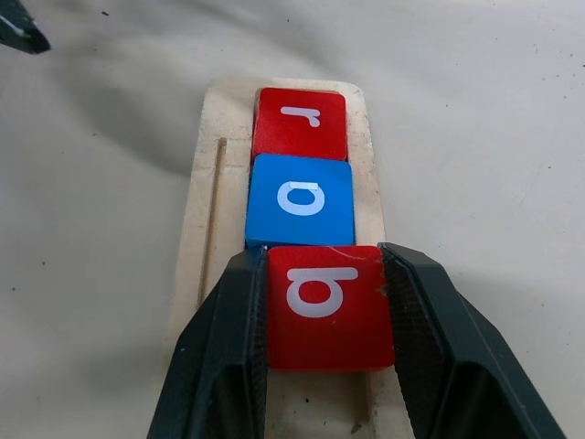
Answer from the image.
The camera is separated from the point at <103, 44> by 0.148m.
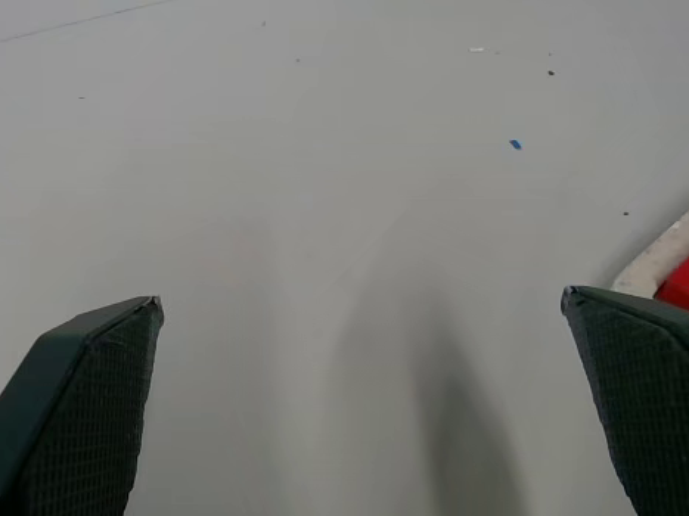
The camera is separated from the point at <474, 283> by 0.155m.
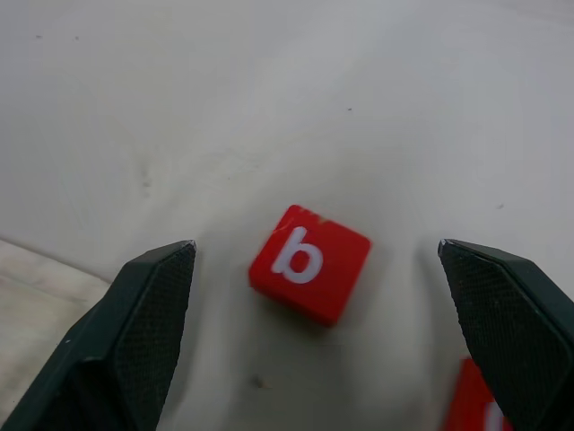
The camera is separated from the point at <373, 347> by 0.101m.
